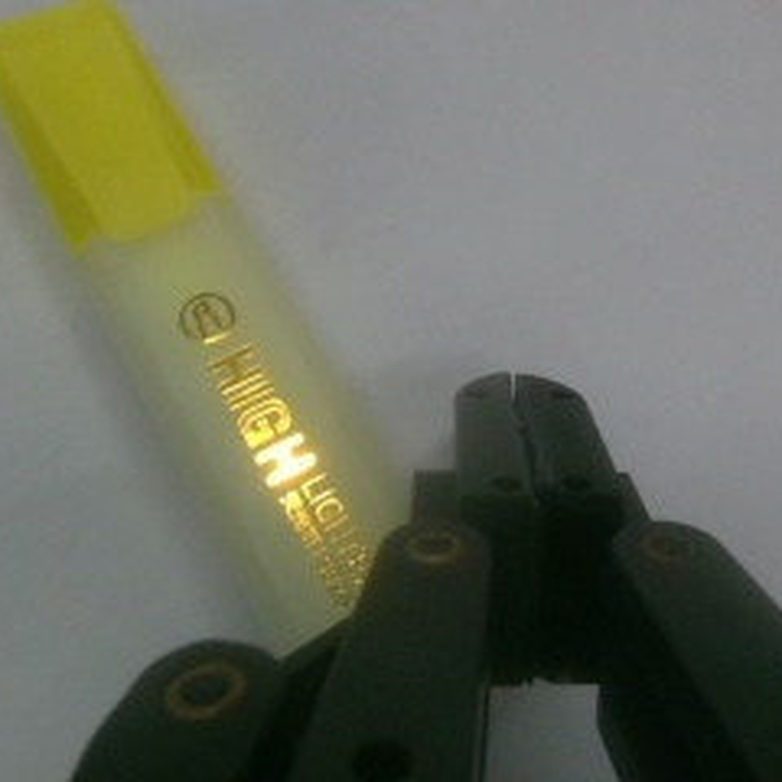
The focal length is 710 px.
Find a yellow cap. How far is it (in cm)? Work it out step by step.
Pixel: (109, 151)
Opposite edges: (24, 152), (158, 84)
Span in the image = √((158 - 24)² + (152 - 84)²) = 150 px
Physical span ≈ 2.3 cm
Depth = focal length · physical span / span in the image = 710 · 2.3 / 150 = 10.9 cm
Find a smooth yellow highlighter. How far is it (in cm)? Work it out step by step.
Pixel: (291, 477)
Opposite edges: (122, 345), (267, 271)
Span in the image = √((267 - 122)² + (345 - 271)²) = 163 px
Physical span ≈ 2.5 cm
Depth = focal length · physical span / span in the image = 710 · 2.5 / 163 = 10.9 cm
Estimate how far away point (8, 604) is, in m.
0.096
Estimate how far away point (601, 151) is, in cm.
13.7
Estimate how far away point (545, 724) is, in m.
0.102
